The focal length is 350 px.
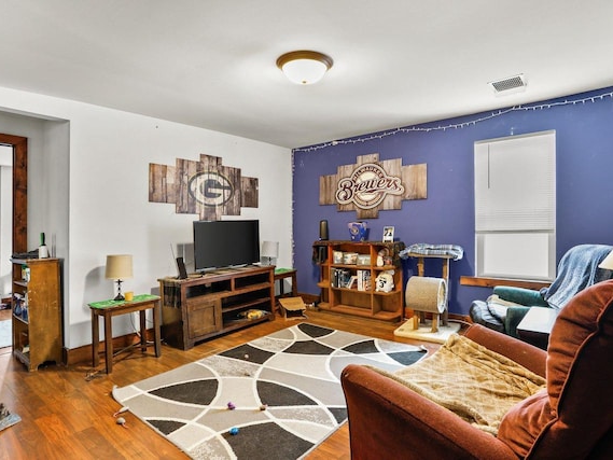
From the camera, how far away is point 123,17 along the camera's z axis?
1.99m

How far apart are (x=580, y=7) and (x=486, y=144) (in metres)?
2.08

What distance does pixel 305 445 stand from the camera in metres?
1.98

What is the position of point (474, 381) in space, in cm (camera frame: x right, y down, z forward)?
(80, 72, 171)

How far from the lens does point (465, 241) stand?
163 inches

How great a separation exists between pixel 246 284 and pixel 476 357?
3.00 meters

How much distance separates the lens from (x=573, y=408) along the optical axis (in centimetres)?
89

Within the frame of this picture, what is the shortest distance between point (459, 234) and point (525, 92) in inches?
62.7

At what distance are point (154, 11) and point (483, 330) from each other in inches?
102

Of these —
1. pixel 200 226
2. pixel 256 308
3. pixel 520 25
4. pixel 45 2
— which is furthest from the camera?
pixel 256 308

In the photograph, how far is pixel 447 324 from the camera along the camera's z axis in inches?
160

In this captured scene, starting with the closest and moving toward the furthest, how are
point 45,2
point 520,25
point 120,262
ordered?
1. point 45,2
2. point 520,25
3. point 120,262

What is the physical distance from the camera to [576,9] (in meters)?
2.03

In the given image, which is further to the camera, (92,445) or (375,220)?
(375,220)

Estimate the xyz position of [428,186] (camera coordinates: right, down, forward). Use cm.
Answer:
(149, -53, 439)

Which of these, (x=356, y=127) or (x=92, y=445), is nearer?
(x=92, y=445)

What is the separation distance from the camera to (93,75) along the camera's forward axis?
2728 mm

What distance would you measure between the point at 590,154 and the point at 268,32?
320cm

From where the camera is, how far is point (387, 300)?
4.68 m

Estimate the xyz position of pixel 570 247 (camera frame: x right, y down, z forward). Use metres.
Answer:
(2.56, 0.17, 3.51)

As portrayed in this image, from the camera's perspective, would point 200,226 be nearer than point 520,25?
No

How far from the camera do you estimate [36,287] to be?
10.1ft

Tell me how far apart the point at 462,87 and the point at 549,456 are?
303 cm
